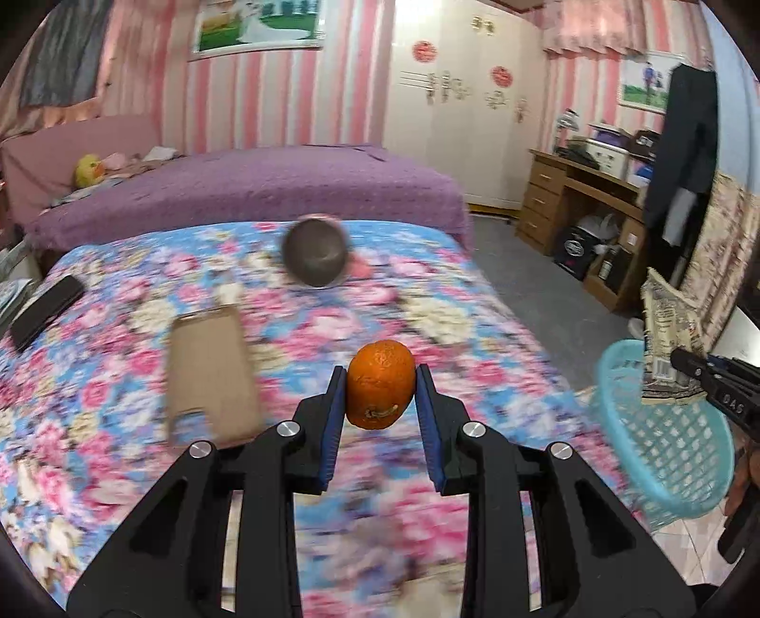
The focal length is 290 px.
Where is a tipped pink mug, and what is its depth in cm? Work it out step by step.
Location: (317, 254)
Endpoints: (307, 286), (323, 216)
Apparent size = √((323 - 307)² + (286 - 216)²) = 72 px
Physical size ≈ 7.7 cm
Depth = focal length × physical size / apparent size = 290 × 7.7 / 72 = 31.0 cm
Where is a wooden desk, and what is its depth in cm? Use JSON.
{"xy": [584, 204], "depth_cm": 165.5}
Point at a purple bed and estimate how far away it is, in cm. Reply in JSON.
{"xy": [247, 189], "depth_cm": 86.4}
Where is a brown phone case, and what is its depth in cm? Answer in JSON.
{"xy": [208, 375], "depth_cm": 19.3}
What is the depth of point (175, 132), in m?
2.017
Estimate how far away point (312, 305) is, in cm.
28.3
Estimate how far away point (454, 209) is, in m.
1.028
